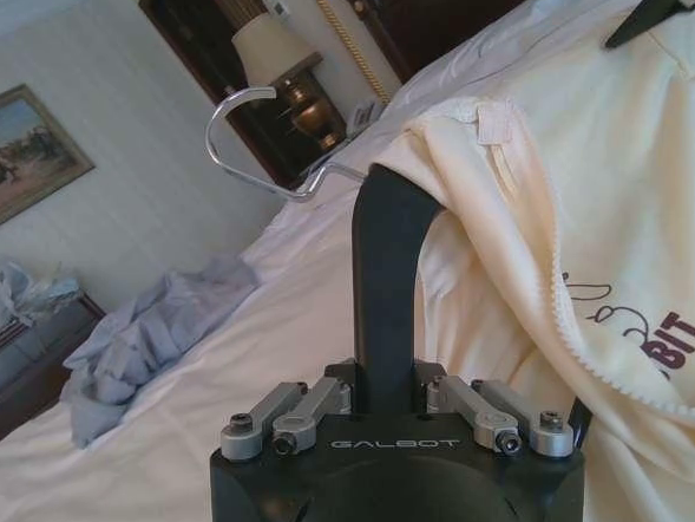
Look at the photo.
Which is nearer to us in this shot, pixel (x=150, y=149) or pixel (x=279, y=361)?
pixel (x=279, y=361)
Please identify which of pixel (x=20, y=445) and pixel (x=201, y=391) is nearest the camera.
pixel (x=201, y=391)
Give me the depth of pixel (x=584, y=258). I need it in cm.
25.1 cm
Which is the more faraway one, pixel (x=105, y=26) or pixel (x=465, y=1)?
pixel (x=105, y=26)
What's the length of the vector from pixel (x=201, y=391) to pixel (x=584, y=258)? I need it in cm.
47.2 cm
